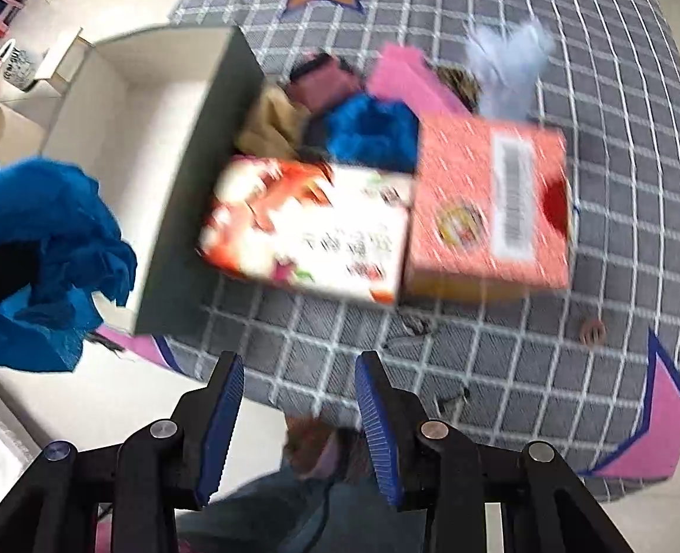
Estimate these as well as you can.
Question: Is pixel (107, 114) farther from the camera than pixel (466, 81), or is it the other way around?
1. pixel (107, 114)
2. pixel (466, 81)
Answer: 1.

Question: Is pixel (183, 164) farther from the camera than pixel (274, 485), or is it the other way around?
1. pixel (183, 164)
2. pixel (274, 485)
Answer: 2.

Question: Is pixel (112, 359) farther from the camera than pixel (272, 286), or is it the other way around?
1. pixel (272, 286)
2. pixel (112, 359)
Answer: 2.

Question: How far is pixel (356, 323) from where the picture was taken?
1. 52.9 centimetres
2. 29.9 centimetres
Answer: 2.

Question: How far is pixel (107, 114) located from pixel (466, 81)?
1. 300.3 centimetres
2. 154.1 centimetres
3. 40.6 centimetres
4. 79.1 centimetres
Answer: 3.

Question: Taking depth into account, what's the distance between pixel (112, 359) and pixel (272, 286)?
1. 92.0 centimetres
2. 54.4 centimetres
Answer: 1.

